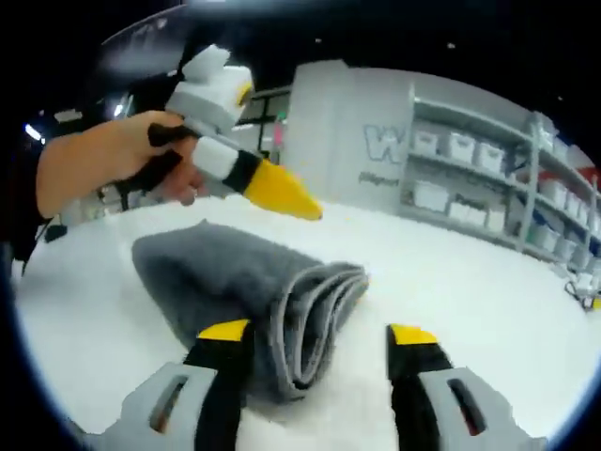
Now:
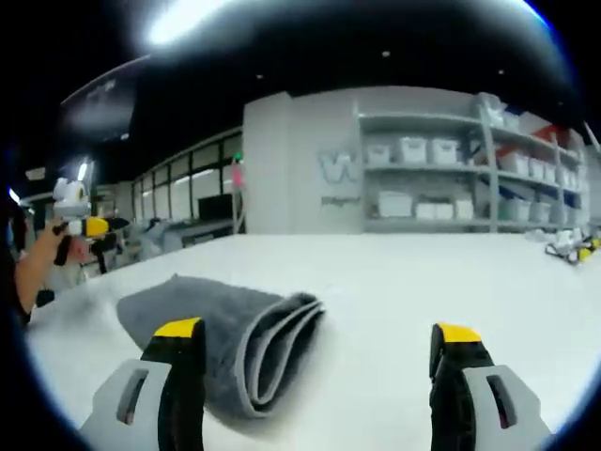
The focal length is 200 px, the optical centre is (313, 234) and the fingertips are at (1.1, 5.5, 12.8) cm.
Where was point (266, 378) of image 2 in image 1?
[307, 350]
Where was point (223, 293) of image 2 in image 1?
[259, 248]
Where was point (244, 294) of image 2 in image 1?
[282, 253]
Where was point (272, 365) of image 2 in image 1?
[312, 335]
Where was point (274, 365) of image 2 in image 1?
[314, 336]
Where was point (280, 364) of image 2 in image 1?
[320, 334]
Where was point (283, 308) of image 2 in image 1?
[323, 275]
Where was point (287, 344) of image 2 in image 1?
[326, 313]
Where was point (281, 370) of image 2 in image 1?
[322, 342]
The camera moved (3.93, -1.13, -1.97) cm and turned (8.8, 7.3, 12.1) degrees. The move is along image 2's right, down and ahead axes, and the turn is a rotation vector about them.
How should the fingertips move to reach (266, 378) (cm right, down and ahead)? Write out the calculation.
In image 1: (307, 350)
Lens distortion: too large to triangulate
Estimated depth ~ 13.3 cm
Right of the camera ~ -4.0 cm
Down from the camera ~ 12.1 cm
Offset = (right, down, depth) - fingertips = (-4.0, 12.1, 13.3) - (1.1, 5.5, 12.8) = (-5.1, 6.6, 0.5) cm
If I closed now, would that point be between the fingertips? no
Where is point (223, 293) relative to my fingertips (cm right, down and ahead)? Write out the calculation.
In image 1: (259, 248)
Lens distortion: too large to triangulate
Estimated depth ~ 27.0 cm
Right of the camera ~ -13.5 cm
Down from the camera ~ 8.9 cm
Offset = (right, down, depth) - fingertips = (-13.5, 8.9, 27.0) - (1.1, 5.5, 12.8) = (-14.6, 3.4, 14.2) cm
If I closed now, would that point be between the fingertips? no
